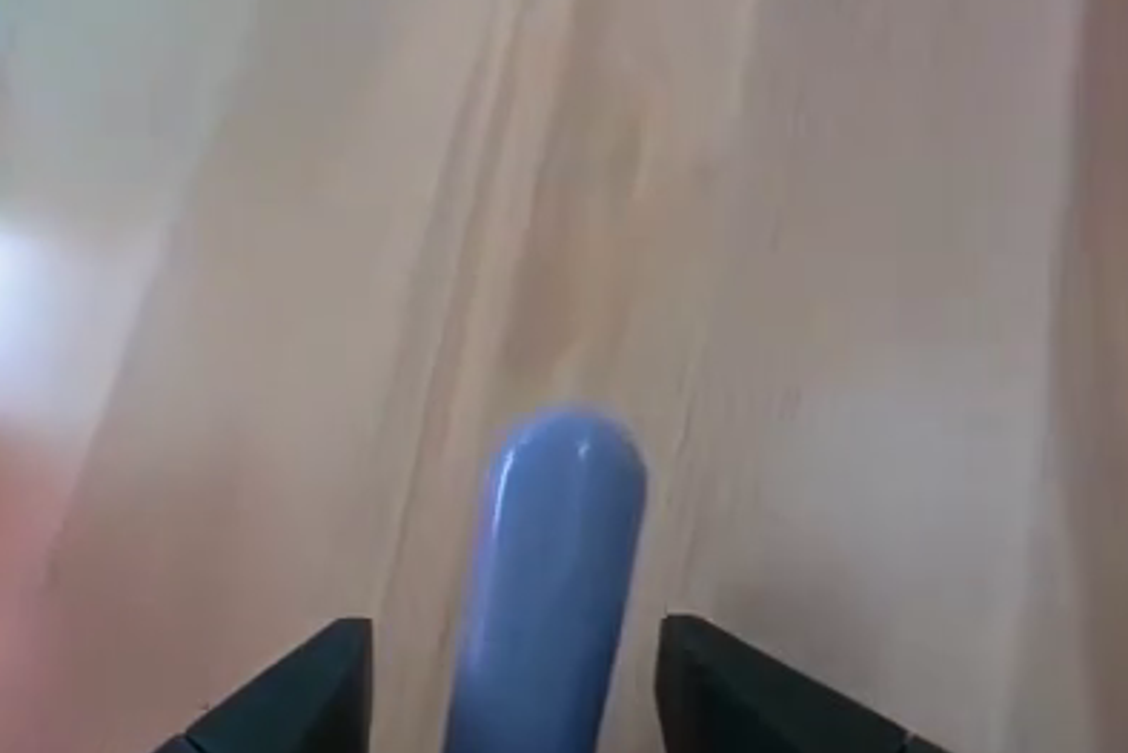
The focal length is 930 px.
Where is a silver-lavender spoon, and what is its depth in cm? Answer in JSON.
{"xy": [531, 665], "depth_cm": 9.4}
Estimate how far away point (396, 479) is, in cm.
13.1
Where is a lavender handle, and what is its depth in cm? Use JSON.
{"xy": [559, 476], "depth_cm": 9.7}
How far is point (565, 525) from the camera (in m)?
0.096
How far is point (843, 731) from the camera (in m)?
0.075
